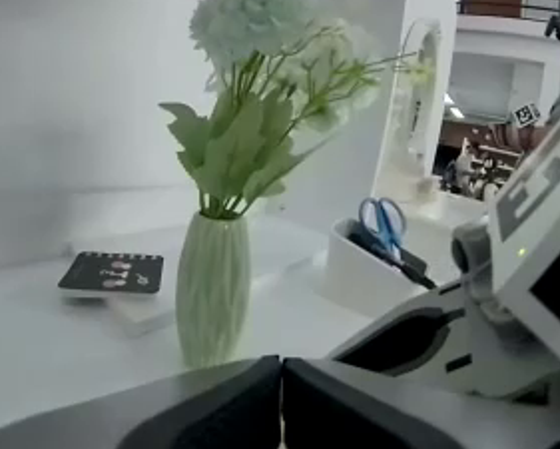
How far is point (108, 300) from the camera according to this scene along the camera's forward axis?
27.6cm

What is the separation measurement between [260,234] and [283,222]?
0.319ft

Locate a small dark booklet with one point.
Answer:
[112, 276]

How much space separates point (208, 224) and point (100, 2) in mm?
354

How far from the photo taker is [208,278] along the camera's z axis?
19.6 centimetres

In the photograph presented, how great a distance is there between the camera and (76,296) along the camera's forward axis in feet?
0.838

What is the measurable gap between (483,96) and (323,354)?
15.078 feet

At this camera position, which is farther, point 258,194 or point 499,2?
point 499,2

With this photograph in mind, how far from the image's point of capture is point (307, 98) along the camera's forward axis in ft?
0.623

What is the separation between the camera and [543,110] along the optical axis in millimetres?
2744

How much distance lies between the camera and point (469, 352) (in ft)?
0.330

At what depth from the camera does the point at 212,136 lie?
6.53 inches

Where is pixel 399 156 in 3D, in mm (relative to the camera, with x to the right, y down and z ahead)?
(523, -294, 1241)

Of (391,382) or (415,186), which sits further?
(415,186)

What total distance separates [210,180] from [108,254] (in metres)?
0.230

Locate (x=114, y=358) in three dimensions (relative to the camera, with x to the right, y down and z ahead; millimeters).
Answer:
(-137, 112, 222)

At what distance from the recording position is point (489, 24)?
2815 millimetres

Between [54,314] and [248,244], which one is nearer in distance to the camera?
[248,244]
